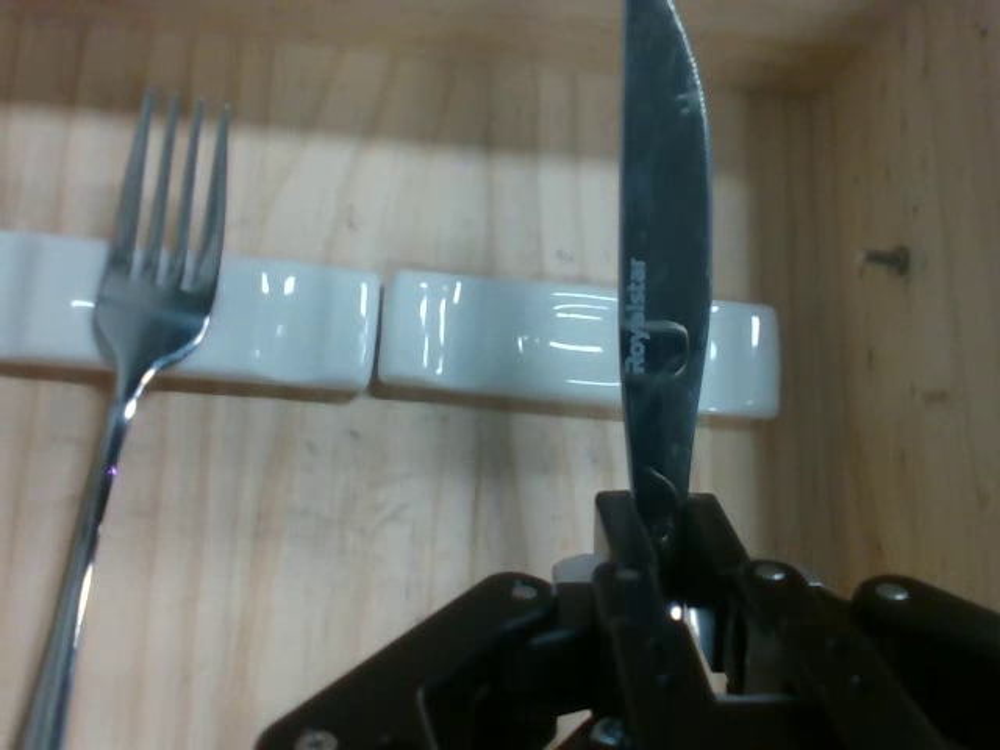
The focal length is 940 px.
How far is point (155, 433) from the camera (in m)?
0.252
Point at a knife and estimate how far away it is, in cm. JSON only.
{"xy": [664, 266], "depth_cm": 16.9}
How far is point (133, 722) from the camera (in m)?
0.236
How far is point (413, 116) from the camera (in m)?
0.283
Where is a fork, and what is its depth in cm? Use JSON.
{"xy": [150, 299], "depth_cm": 24.5}
